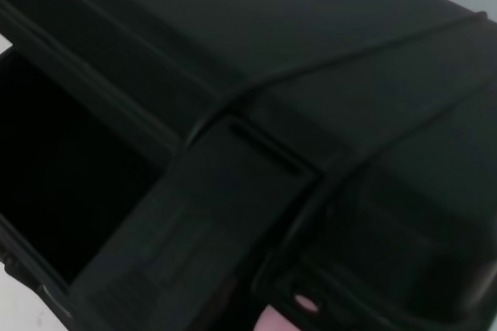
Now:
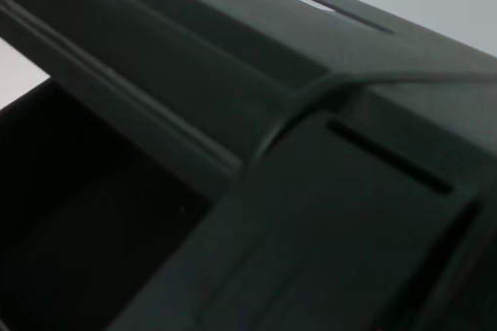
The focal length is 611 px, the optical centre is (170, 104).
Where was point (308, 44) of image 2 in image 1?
[230, 48]
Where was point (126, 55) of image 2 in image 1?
[98, 54]
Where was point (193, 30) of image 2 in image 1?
[146, 38]
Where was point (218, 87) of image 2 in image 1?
[164, 84]
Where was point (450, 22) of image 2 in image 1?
out of view
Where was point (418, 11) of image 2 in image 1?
out of view
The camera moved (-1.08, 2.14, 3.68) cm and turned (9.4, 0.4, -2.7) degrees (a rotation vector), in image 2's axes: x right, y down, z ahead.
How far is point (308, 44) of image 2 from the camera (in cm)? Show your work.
In image 1: (230, 48)
Lens distortion: small
With the camera's turn undone = (230, 48) rotated by (-9.4, -0.4, 2.7) degrees = (226, 151)
Disparity in y = 151 − 44 = 107 px
Pixels from centre = 151 − 104 = 47 px
Depth = (focal length × move down − pixels from centre × move ahead) ÷ disparity = (611 × 2.14 − 47 × 3.68) ÷ 107 = (1307.54 − 172.96) ÷ 107 = 1134.58 ÷ 107 = 10.6 cm
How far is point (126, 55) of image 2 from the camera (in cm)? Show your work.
In image 1: (98, 54)
Lens distortion: small
With the camera's turn undone = (98, 54) rotated by (-9.4, -0.4, 2.7) degrees = (94, 151)
Disparity in y = 151 − 55 = 96 px
Pixels from centre = 151 − 104 = 47 px
Depth = (focal length × move down − pixels from centre × move ahead) ÷ disparity = (611 × 2.14 − 47 × 3.68) ÷ 96 = (1307.54 − 172.96) ÷ 96 = 1134.58 ÷ 96 = 11.8 cm
